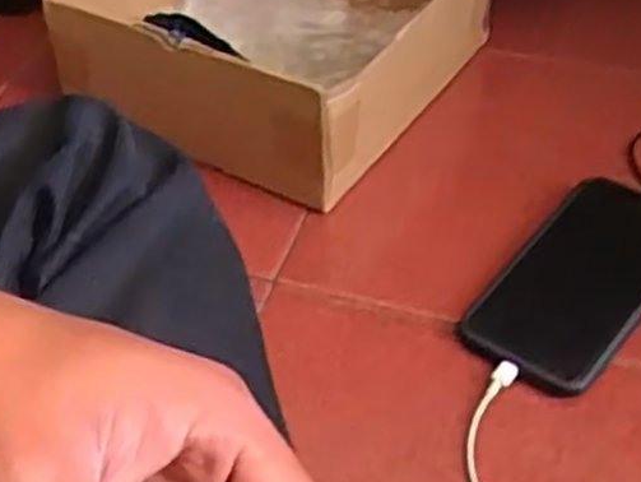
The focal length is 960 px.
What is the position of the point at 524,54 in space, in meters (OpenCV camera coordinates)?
(0.162, -0.149, 0.777)

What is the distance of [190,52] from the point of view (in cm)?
63.4

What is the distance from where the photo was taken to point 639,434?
21.22 inches

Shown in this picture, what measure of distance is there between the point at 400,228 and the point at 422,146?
10.3cm

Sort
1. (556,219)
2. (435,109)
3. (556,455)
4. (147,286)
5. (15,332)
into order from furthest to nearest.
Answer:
(435,109) > (556,219) > (556,455) > (147,286) > (15,332)

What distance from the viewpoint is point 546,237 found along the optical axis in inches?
23.97

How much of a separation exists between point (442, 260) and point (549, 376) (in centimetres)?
11.6

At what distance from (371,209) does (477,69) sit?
0.175 m

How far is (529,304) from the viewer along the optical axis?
58.0 centimetres

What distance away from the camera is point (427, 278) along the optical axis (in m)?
0.636

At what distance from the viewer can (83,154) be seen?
32.4cm

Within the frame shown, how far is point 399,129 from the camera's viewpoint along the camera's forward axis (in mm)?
701

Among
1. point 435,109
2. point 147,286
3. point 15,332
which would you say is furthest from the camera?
point 435,109

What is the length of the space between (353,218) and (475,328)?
0.126 metres

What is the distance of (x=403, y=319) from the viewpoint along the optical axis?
592 mm

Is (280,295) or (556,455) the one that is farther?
(280,295)

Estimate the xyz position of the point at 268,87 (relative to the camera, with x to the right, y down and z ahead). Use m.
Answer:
(-0.033, -0.098, 0.609)

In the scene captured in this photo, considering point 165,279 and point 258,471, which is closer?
point 258,471

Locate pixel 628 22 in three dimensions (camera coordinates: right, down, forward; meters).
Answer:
(0.244, -0.174, 0.780)

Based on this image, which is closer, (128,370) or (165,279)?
(128,370)

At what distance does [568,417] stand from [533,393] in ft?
0.074

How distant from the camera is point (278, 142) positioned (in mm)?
646

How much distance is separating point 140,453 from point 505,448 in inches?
13.85
